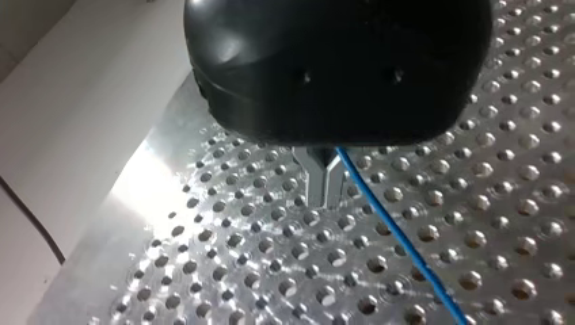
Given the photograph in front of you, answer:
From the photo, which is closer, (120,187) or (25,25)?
(120,187)

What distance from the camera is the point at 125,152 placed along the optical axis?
1.46m

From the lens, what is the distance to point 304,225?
21.5cm

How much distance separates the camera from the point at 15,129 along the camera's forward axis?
70.65 inches

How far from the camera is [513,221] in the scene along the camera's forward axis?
18.3 centimetres

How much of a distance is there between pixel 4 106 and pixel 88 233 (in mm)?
2125

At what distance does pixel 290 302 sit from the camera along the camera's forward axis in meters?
0.19

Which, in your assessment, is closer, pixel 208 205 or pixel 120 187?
pixel 208 205

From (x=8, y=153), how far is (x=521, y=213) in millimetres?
1964

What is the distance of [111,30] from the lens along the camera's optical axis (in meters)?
2.05

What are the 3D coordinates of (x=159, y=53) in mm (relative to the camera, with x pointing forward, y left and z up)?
(1769, 568, 522)

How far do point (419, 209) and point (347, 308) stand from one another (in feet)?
0.19

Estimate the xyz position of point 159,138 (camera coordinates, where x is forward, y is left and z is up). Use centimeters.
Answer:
(30.1, 9.7, 2.7)

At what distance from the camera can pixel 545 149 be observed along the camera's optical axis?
19.8cm

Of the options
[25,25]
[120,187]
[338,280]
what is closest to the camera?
[338,280]

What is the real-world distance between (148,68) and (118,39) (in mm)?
383

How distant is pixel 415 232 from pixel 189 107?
0.644 ft

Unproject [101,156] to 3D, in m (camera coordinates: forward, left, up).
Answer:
(1.488, 0.687, 0.068)

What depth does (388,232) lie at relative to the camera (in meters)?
0.20

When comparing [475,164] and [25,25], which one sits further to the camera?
[25,25]

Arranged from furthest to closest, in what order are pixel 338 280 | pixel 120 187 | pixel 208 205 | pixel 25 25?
pixel 25 25 → pixel 120 187 → pixel 208 205 → pixel 338 280

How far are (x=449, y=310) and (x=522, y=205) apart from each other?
0.06m

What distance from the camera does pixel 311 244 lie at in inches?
8.17
